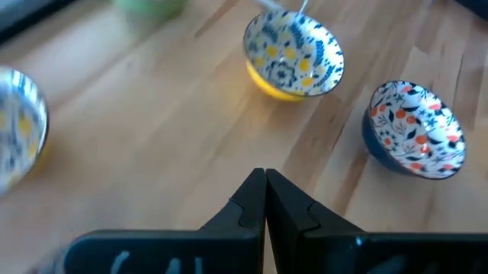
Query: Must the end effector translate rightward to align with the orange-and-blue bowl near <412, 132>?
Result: Yes
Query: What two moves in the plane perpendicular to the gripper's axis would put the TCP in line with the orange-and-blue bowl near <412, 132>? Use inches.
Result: 8.1 in to the right; 1.7 in down
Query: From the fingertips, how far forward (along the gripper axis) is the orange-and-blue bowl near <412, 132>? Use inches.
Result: ~8.1 in
